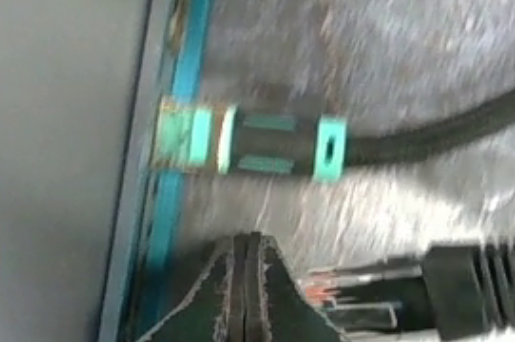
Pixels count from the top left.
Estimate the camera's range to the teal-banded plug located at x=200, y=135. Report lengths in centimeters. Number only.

14.8

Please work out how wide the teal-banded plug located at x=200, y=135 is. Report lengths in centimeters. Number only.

1.2

